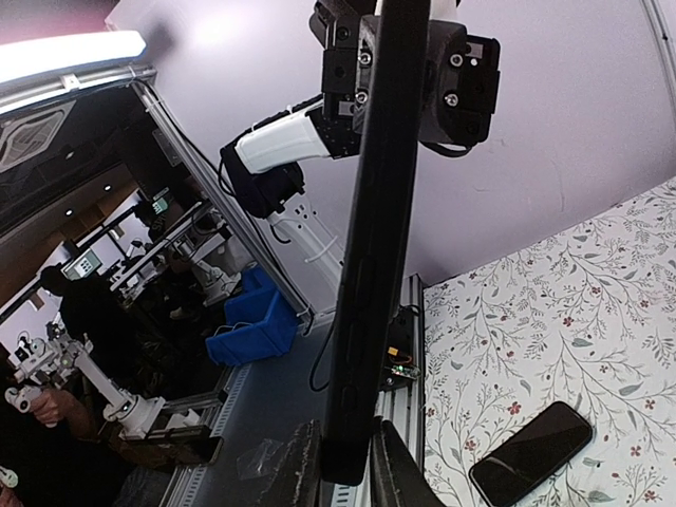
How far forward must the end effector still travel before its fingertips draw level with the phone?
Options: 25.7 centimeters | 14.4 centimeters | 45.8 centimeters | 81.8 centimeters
14.4 centimeters
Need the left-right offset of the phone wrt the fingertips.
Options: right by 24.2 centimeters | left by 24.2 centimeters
right by 24.2 centimeters
